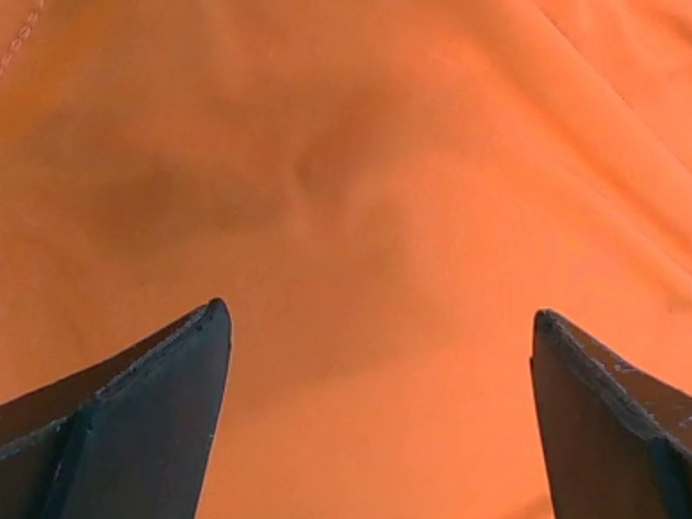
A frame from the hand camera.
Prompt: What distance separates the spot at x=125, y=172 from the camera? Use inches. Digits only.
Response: 7.3

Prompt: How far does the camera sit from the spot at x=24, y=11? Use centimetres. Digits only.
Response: 16.3

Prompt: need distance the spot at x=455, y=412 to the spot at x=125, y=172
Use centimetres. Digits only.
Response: 16.1

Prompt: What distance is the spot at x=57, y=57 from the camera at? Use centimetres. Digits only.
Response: 16.9

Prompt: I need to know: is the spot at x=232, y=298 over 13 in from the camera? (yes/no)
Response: No.

